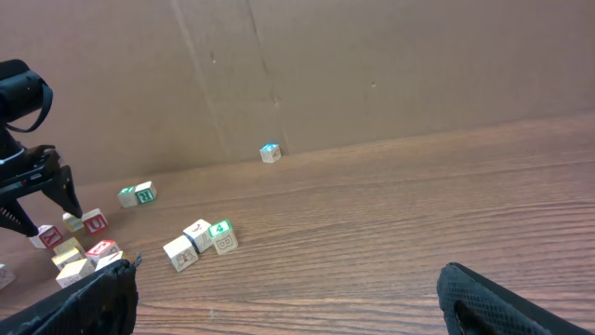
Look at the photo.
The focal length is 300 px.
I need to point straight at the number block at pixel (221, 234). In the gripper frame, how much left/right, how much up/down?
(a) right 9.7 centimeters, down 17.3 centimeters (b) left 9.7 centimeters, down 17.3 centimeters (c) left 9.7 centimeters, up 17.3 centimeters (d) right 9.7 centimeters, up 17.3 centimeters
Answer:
(b) left 9.7 centimeters, down 17.3 centimeters
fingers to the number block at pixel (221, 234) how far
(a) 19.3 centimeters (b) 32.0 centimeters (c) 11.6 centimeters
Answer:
(b) 32.0 centimeters
